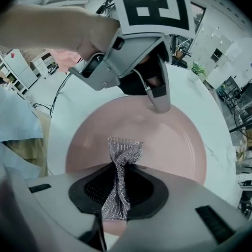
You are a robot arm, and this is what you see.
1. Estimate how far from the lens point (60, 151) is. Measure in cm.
10.9 centimeters
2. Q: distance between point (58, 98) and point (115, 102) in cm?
18.0 centimeters
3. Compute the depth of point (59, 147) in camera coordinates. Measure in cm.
11.2 centimeters
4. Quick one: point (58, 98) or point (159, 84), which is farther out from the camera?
point (58, 98)
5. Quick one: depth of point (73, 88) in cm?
17.5 centimeters
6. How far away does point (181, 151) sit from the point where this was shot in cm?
13.2 centimeters
